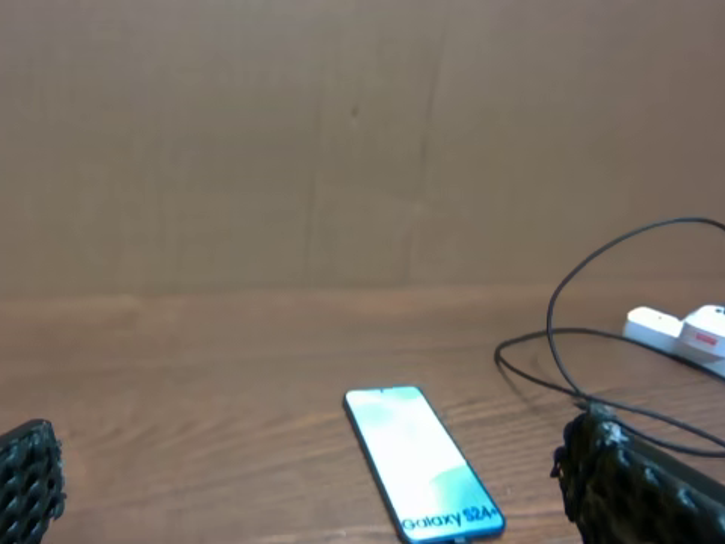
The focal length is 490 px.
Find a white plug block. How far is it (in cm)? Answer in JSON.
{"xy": [704, 339], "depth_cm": 52.1}
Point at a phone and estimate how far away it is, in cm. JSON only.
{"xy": [444, 511], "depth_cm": 34.0}
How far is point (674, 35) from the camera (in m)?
0.637
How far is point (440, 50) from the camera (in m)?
0.589
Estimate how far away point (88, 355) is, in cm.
49.9
